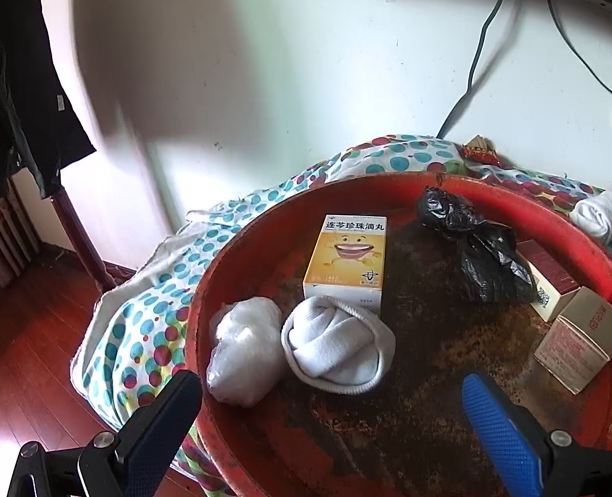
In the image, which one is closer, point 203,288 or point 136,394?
point 203,288

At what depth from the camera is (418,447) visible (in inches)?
5.05

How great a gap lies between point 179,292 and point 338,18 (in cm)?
48.1

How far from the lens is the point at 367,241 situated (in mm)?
224

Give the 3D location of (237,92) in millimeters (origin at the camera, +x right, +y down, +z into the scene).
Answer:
(-138, -307, 547)

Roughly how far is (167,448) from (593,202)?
399 millimetres

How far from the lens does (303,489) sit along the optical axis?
0.12m

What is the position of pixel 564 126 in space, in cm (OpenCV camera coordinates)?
(39.0, -20.6, 33.3)

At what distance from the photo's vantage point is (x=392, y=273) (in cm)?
23.9

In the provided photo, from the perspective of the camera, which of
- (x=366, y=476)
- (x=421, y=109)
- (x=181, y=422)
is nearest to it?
(x=181, y=422)

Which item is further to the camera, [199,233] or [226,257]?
[199,233]

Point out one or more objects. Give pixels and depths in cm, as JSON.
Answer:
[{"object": "yellow box", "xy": [345, 257], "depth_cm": 21.1}, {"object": "white plastic bag", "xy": [245, 356], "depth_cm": 14.8}, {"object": "rolled white sock", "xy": [336, 344], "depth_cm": 14.0}, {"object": "black bag", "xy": [480, 253], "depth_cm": 20.8}]

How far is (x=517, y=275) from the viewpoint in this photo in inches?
7.50

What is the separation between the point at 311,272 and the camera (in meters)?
0.20

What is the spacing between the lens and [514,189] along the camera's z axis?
0.34 meters

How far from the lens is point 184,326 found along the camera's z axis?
357 mm

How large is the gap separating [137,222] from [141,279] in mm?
554

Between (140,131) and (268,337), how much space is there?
2.567 ft
